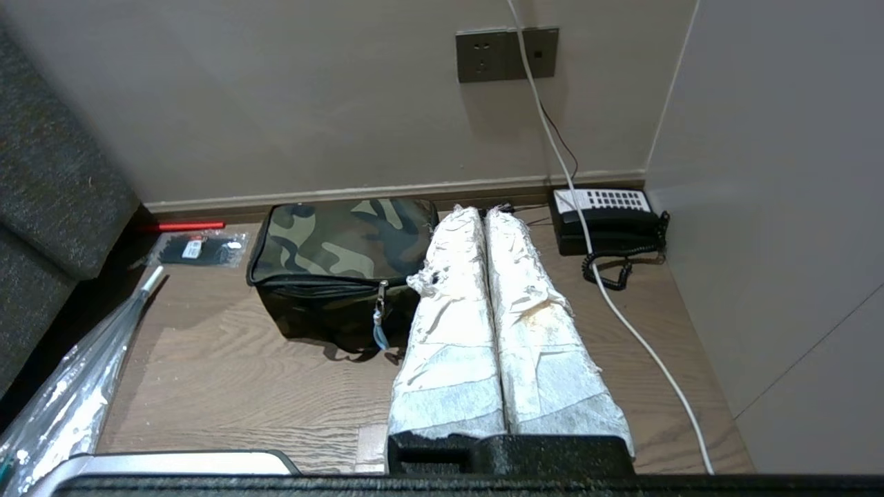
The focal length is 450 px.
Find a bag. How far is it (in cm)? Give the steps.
Pixel: (339, 250)
Opposite edges: (320, 339), (353, 200)
Size in the image = √((353 − 320)² + (339 − 200)²) = 143 px
Actual size ≈ 25.8 cm
Depth = focal length × actual size ÷ size in the image = 450 × 25.8 ÷ 143 = 81.2 cm
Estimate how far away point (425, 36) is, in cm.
74.7
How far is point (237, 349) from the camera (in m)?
0.848
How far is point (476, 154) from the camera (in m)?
0.935
